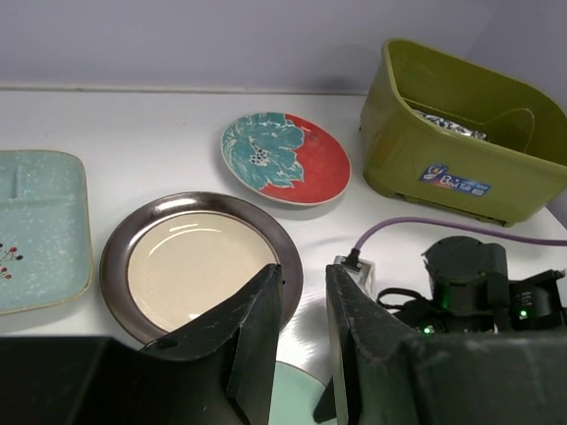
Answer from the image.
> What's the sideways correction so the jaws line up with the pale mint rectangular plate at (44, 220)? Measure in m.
left 0.298
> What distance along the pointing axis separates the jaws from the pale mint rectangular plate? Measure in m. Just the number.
0.194
